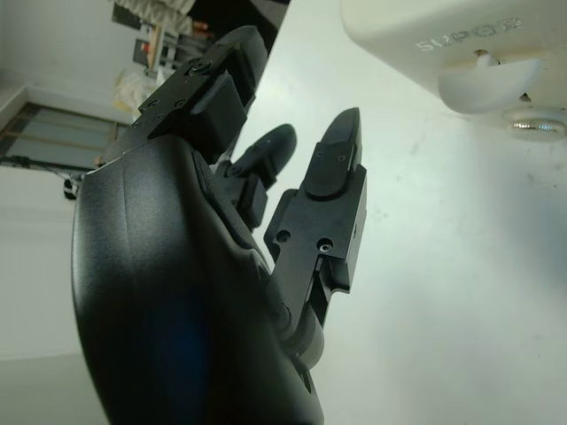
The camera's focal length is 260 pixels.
**What's the as-the-crow-flies distance from the point at (42, 29) to the point at (545, 167)? Use centimeters.**
383.0 cm

**Which sits in front relative to the camera, the point at (42, 142) or the point at (541, 322)?**
the point at (541, 322)

**Determine whether the point at (42, 29) is positioned farther from the camera than the point at (478, 127). Yes or no?**
yes

**From this vantage point, how far off is the point at (510, 191)? Use centimeters.**
18.1 cm

**Report the depth value at the point at (545, 167). Use centimeters.**
16.8 cm

**Depth estimate for the point at (100, 102), please. Use centimeters.**
304.1 cm

